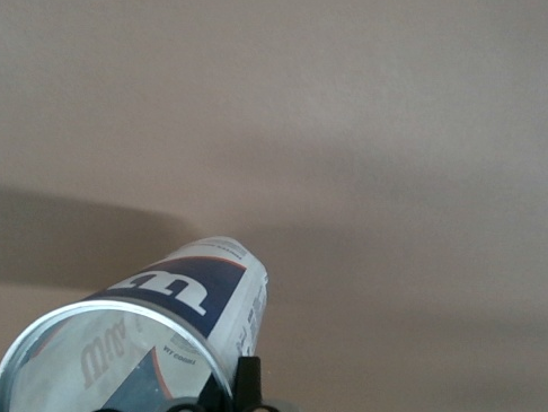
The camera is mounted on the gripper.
(1) Is a can in the frame? Yes or no?
Solution: Yes.
(2) What is the Euclidean distance between the point at (x=392, y=147) and the point at (x=405, y=244), in cm?
Solution: approx 10.4 centimetres
(3) Where along the depth axis is the point at (x=9, y=334), counting from the camera, in cm?
Solution: 36.2 centimetres or so.
